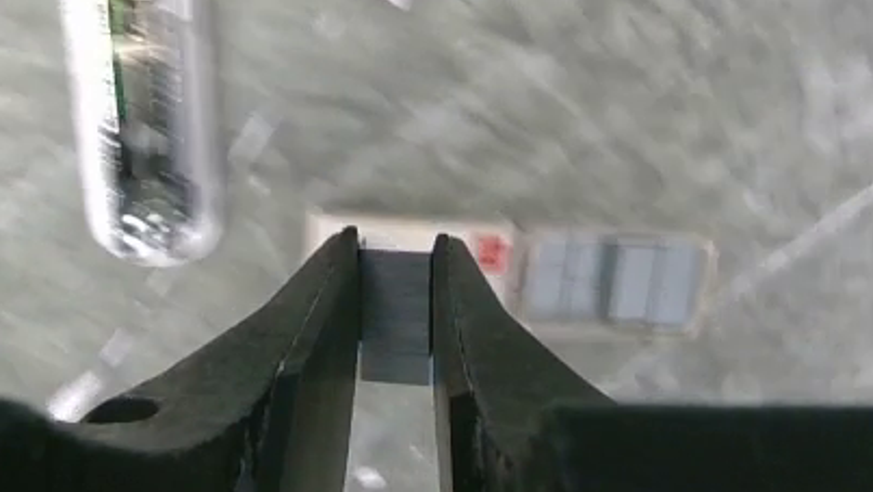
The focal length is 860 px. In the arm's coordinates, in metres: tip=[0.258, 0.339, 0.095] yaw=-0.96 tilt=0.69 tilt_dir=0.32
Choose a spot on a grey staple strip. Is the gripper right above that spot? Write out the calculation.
Grey staple strip: pixel (395, 328)
Where the gripper would land: (395, 255)
Offset right in the image ≈ -0.001 m
Offset up in the image ≈ -0.009 m
Image right, in the arm's axes = (cos(yaw), sin(yaw)) = (cos(-0.96), sin(-0.96)) = (0.574, -0.819)
Image up, in the arm's axes = (-sin(yaw), cos(yaw)) = (0.819, 0.574)
Move = offset right * image right + offset up * image up = -0.001 * (0.574, -0.819) + (-0.009) * (0.819, 0.574) = (-0.008, -0.004) m
New position = tip + move = (0.258, 0.339) + (-0.008, -0.004) = (0.250, 0.335) m
Distance to move = sqrt((-0.008)^2 + (-0.004)^2) = 0.009 m
Lined up (within 0.02 m)? 0.009 < 0.02, so yes
